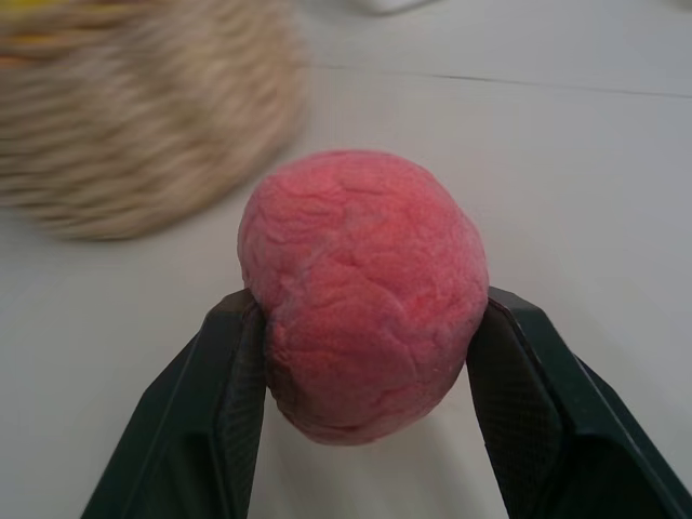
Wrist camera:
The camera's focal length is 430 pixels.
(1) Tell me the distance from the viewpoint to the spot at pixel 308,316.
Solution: 72 millimetres, roughly.
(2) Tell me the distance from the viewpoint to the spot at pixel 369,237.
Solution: 74 millimetres, roughly.
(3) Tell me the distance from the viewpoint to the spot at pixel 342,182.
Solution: 80 millimetres, roughly.
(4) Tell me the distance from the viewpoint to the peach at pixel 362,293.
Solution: 71 millimetres, roughly.
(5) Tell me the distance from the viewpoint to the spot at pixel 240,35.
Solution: 195 millimetres, roughly.
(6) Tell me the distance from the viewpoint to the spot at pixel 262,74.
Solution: 210 millimetres, roughly.
